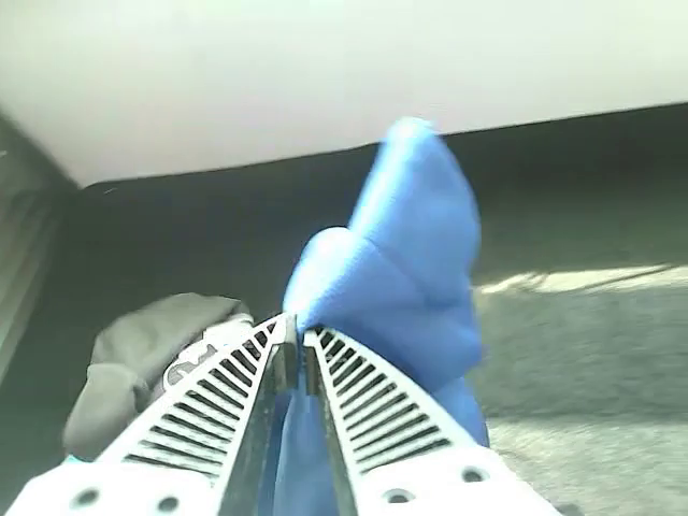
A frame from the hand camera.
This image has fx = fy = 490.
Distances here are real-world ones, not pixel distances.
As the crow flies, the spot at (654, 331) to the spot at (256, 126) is 46.9 centimetres.
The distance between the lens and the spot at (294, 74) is 54.6 centimetres.
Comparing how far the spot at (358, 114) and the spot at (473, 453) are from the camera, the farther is the spot at (358, 114).
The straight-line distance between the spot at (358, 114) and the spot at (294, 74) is 8.8 centimetres.
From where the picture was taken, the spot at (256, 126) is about 61.1 centimetres away.
